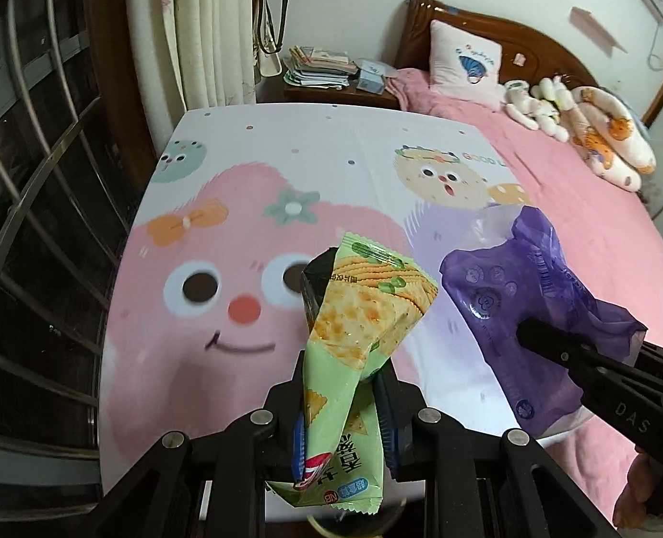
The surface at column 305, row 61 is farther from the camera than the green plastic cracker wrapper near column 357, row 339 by 88.3 centimeters.
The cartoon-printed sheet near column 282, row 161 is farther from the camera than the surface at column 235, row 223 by 7.8 centimeters.
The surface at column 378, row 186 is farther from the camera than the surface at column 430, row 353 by 13.6 centimeters.
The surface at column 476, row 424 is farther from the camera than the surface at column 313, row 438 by 17.5 centimeters.
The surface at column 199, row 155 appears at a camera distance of 43.5 centimeters.
